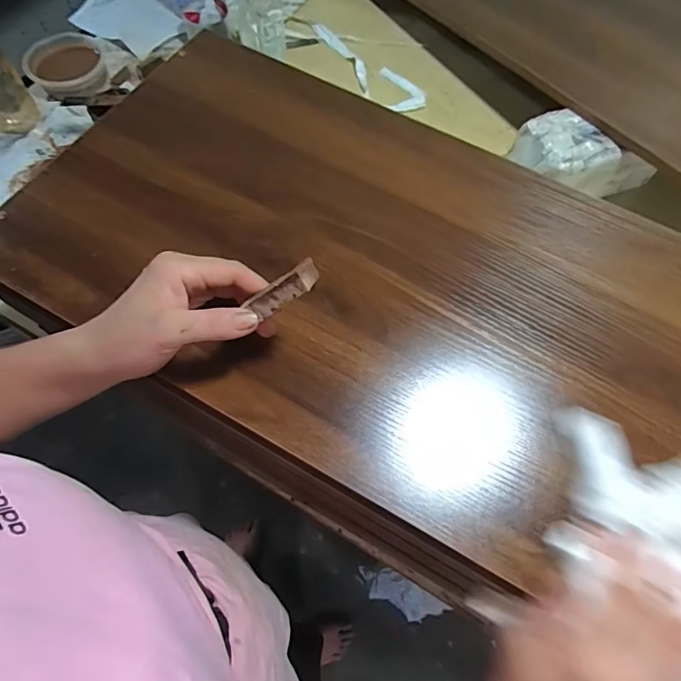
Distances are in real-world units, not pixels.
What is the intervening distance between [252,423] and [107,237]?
0.21m

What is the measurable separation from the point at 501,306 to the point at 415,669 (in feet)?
3.95

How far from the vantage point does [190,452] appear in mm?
1352

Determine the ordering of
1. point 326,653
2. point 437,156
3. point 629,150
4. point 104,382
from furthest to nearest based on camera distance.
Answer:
point 326,653, point 629,150, point 437,156, point 104,382

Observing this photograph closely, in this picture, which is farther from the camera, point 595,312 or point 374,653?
point 374,653

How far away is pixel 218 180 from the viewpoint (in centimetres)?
43.6

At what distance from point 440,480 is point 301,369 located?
134 millimetres

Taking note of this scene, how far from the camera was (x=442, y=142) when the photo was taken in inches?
17.98

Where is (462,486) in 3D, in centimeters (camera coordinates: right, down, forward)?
(8.8, 10.5, 32.2)

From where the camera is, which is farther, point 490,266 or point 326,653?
point 326,653

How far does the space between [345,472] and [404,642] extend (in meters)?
1.18

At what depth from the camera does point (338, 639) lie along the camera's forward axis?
1.16 metres

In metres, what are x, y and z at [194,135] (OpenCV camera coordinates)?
(-0.142, -0.200, 0.454)

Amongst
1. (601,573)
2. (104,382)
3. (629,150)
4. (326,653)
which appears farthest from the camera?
(326,653)

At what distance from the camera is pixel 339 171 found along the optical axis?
17.36 inches

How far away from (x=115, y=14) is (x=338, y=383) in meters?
0.95

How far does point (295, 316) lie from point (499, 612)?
0.27 m

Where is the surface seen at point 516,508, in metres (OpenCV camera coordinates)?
(0.123, 0.117, 0.312)

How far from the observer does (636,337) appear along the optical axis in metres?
0.38

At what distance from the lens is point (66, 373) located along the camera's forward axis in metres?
0.32

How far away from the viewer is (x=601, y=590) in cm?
27.9

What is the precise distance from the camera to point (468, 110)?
2.554 feet
